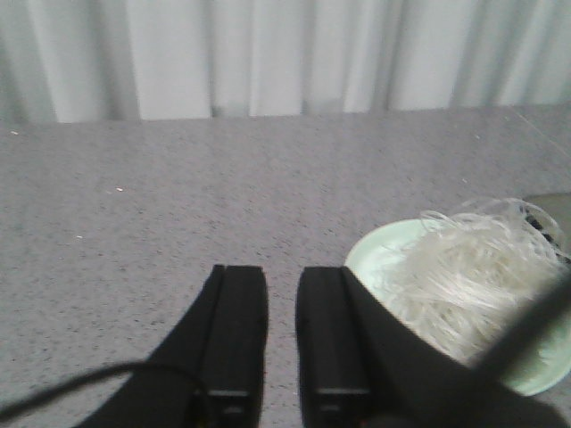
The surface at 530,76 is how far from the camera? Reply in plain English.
The surface at 530,76 sits 69.3 cm from the camera.
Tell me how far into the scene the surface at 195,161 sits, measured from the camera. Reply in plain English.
From the lens, the surface at 195,161 is about 55.7 cm away.
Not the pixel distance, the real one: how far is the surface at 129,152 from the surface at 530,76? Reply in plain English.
The surface at 129,152 and the surface at 530,76 are 61.4 cm apart.
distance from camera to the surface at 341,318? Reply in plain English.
Looking through the camera, the surface at 341,318 is about 9.3 cm away.
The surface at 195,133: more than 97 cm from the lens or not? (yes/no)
no
